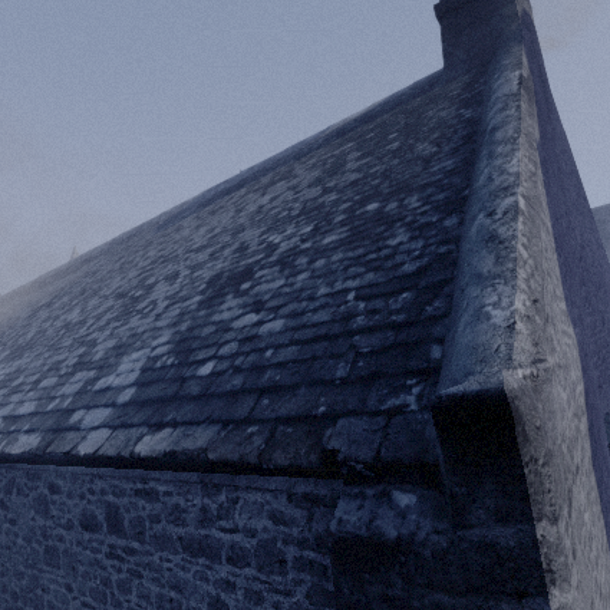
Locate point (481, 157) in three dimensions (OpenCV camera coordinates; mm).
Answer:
(1881, -1568, 4969)

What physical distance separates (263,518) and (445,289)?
2347 millimetres

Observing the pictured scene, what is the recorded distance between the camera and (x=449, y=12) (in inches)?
338

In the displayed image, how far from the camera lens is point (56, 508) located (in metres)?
5.64

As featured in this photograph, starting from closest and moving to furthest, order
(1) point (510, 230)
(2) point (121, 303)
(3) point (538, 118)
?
(1) point (510, 230)
(3) point (538, 118)
(2) point (121, 303)

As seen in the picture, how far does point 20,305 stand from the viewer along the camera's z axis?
59.9 ft

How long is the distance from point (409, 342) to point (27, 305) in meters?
17.2

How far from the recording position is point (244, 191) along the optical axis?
35.6 ft

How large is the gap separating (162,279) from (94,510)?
4549 millimetres

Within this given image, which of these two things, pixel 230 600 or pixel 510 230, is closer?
pixel 510 230

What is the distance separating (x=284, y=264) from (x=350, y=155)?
321 cm

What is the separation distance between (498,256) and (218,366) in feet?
9.63

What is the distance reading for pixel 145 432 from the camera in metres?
4.54

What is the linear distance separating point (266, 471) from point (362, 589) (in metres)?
1.05

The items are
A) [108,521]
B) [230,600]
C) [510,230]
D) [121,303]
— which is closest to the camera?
[510,230]

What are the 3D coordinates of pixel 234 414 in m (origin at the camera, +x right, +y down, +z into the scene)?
(-0.62, 0.96, 3.98)

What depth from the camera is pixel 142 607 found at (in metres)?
4.49

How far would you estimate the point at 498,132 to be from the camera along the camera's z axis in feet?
16.4

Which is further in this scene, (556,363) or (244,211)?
(244,211)

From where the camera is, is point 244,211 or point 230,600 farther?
point 244,211

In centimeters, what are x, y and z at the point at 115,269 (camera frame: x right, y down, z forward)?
(-498, -92, 1212)

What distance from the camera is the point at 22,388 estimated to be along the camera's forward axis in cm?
818

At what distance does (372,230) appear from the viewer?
5362mm
